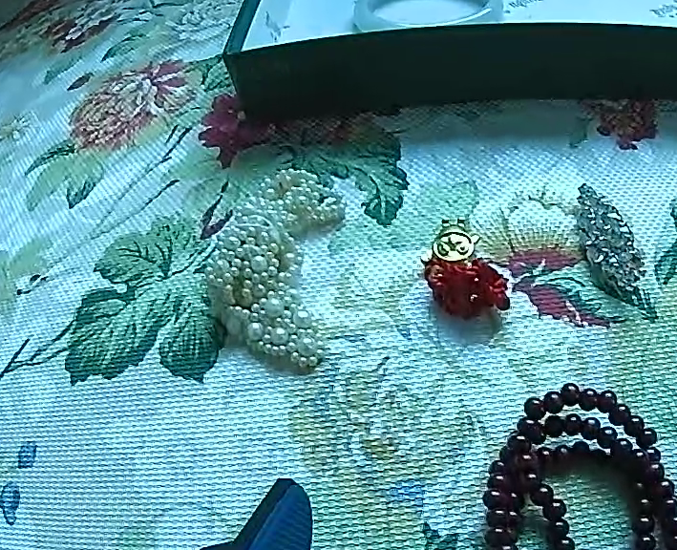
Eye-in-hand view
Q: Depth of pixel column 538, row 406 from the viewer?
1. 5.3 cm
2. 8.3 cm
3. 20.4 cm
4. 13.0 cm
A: 4
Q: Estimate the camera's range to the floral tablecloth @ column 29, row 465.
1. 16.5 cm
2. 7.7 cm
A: 1
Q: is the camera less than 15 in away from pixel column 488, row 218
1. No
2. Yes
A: 2
